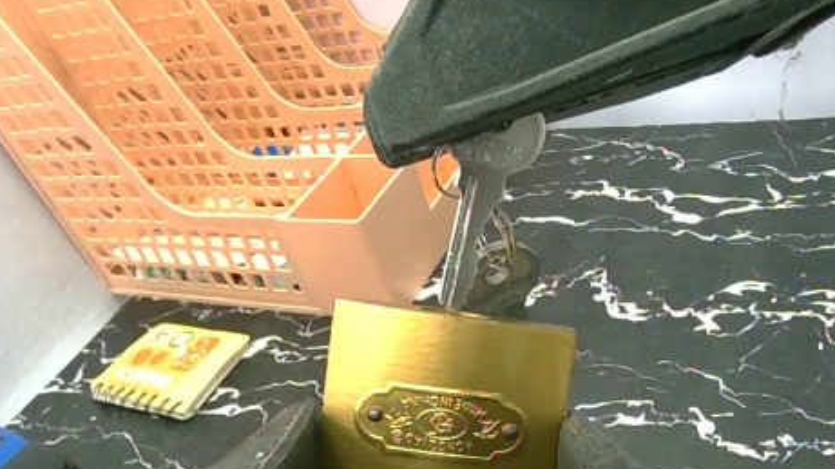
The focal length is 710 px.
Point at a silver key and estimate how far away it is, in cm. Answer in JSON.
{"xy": [488, 158], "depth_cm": 13.5}
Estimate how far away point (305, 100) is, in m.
0.718
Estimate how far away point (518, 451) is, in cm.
13.5
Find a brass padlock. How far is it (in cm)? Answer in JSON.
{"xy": [444, 411], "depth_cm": 13.5}
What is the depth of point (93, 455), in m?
0.493
